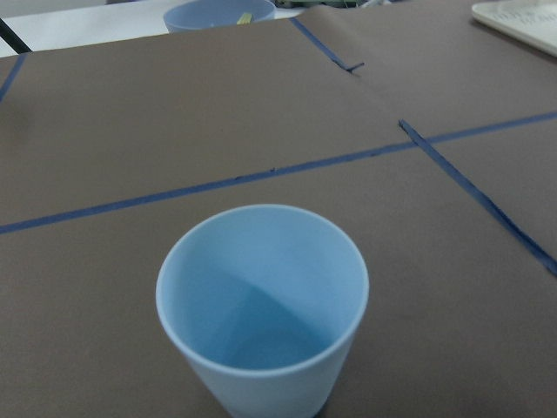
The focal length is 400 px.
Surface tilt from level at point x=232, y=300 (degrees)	73°
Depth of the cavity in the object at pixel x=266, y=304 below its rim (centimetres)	8 centimeters
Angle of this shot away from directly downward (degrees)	48°
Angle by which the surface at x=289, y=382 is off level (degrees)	87°
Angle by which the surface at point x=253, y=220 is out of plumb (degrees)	13°
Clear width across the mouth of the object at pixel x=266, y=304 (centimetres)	8 centimeters
